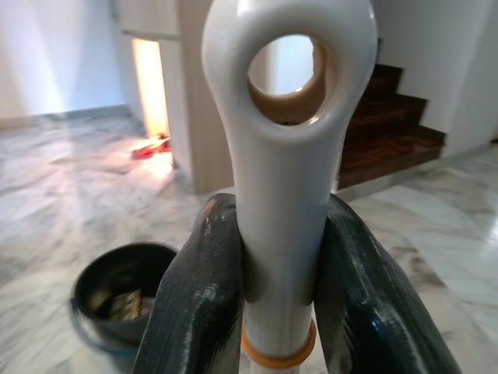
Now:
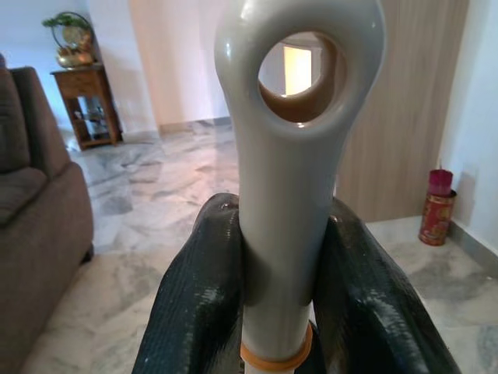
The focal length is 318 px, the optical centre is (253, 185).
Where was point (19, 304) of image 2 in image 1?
out of view
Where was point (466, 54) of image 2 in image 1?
[273, 51]
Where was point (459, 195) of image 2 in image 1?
hidden
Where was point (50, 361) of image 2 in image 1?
out of view
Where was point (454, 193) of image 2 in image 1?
hidden
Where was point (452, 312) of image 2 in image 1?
hidden
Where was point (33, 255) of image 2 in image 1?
out of view
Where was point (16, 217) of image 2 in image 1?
out of view
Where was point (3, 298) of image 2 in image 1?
out of view
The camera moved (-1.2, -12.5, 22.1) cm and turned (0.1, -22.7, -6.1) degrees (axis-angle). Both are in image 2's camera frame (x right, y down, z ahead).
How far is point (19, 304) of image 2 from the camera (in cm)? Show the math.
In image 1: out of view, so can't triangulate
Depth ≈ 87.3 cm
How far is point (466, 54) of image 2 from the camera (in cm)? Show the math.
In image 1: (273, 51)
Lens distortion: small
Corrected for the turn = (273, 51) rotated by (-0.1, 22.7, 6.1) degrees = (427, 46)
Parallax in x = 427 - 466 = -39 px
Pixels from centre = 427 - 253 = 174 px
Depth = (focal length * move right - pixels from centre * move ahead) / parallax = (318 * (-1.2) - 174 * 22.1) / (-39) = (-381.6 - 3845.4) / (-39) = -4227 / (-39) = 108.4 cm
